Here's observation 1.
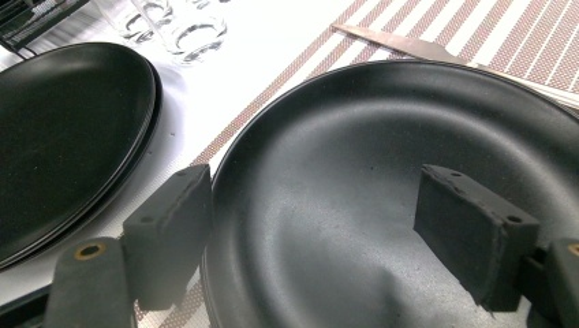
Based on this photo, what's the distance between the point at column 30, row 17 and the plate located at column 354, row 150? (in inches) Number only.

16.5

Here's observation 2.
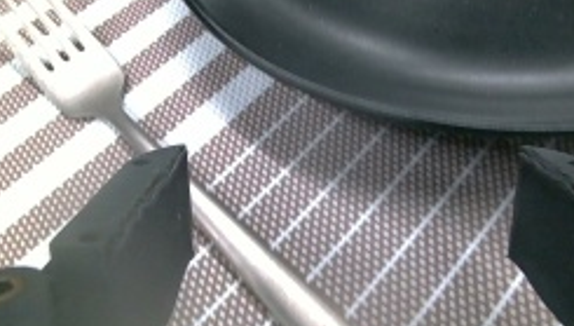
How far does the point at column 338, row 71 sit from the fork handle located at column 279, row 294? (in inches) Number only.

2.3

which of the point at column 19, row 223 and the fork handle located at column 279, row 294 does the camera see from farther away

point at column 19, row 223

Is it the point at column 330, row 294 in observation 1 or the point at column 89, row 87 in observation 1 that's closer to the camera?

point at column 330, row 294 in observation 1

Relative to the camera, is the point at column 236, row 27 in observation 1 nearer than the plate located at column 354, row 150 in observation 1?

no

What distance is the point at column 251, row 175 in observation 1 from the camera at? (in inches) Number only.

7.3

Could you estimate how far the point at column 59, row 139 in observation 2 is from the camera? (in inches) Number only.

6.2

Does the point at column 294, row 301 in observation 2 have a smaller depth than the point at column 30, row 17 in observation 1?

yes

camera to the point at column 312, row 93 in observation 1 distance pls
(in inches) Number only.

8.0

